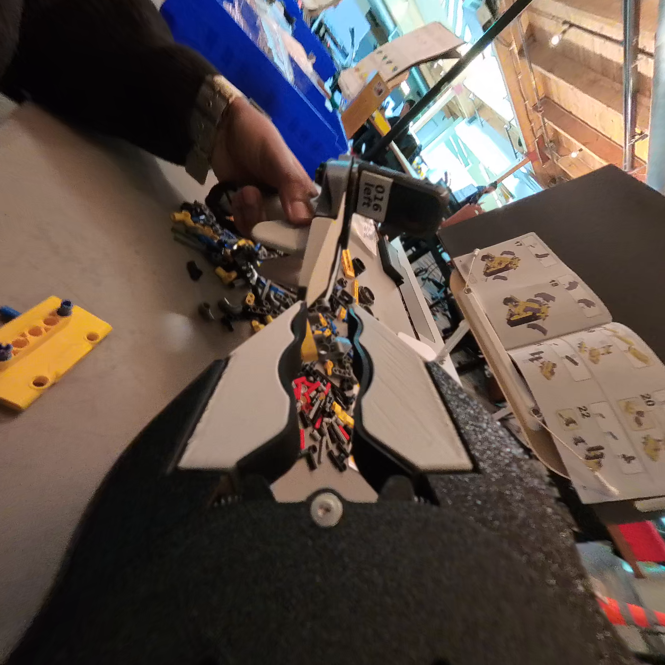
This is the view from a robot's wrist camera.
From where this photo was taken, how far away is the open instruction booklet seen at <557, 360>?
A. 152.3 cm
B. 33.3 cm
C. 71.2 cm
B
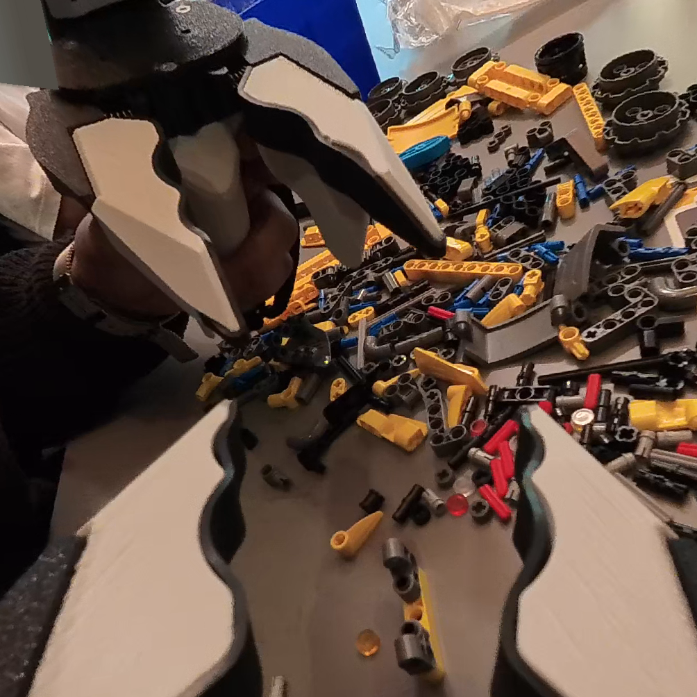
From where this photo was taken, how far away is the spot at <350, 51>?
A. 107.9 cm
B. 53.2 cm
B
